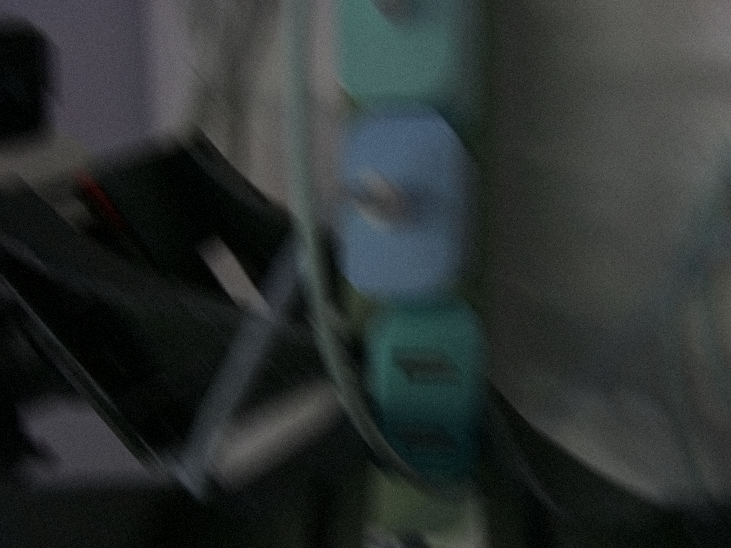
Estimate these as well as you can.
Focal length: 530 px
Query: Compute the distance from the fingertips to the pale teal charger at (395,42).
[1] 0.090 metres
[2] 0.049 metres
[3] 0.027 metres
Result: 1
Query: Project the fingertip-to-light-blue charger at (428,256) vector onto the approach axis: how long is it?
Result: 0.014 metres.
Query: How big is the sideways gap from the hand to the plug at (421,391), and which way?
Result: 0.001 metres left.
